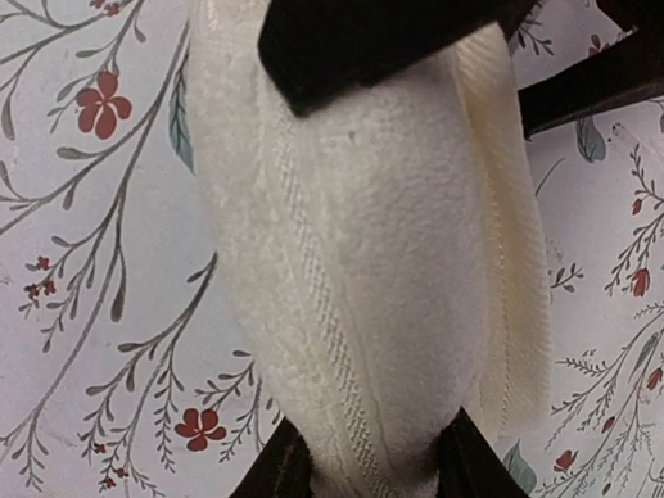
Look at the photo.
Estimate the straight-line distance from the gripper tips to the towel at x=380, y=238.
Approx. 57 millimeters.

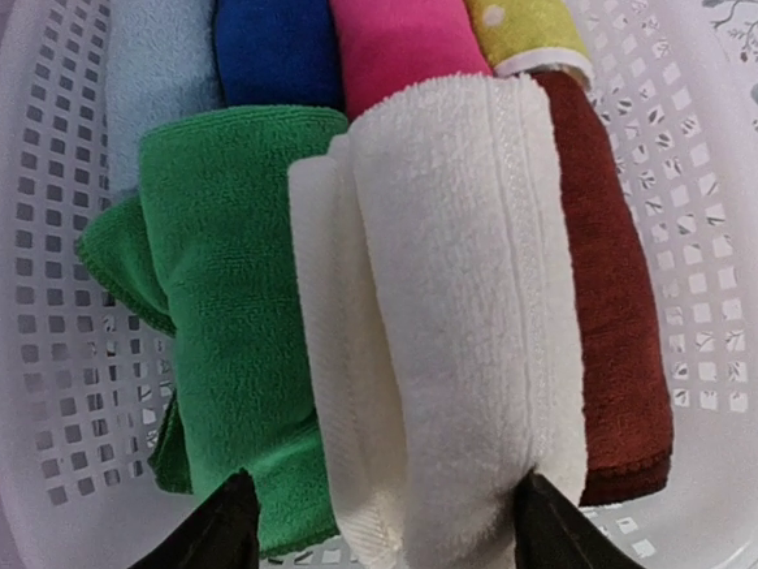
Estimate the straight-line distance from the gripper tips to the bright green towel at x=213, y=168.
Approx. 98 millimeters.

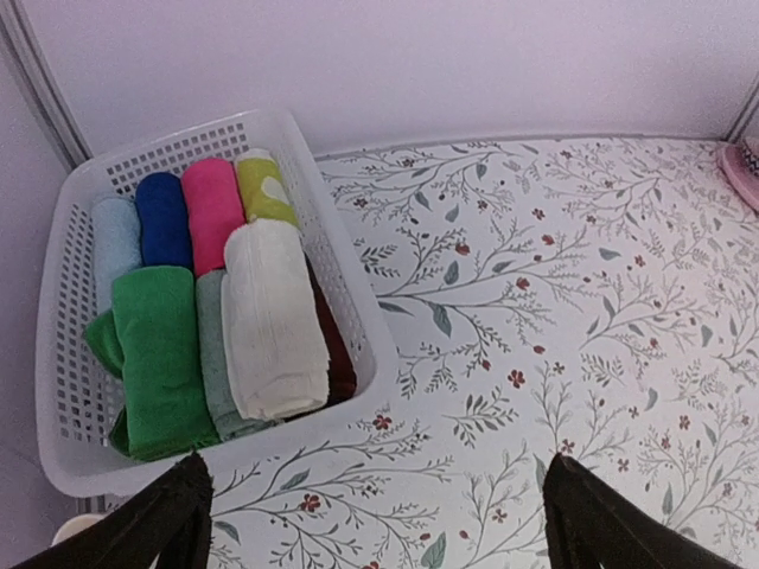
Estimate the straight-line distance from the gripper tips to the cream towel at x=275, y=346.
Approx. 156 millimeters.

